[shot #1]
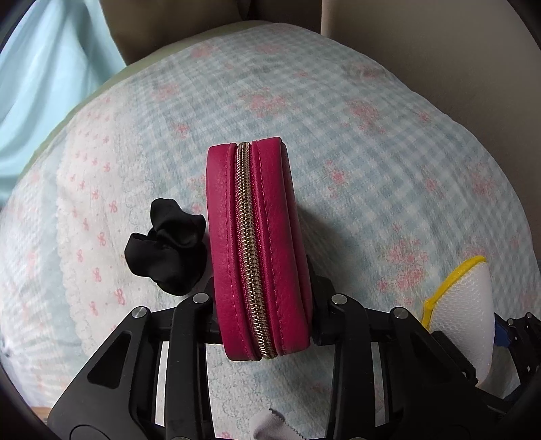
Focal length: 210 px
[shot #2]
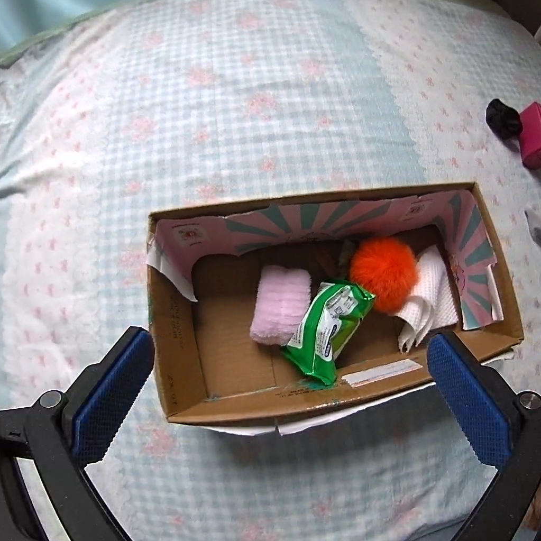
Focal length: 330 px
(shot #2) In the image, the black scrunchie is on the right.
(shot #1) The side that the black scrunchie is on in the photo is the left.
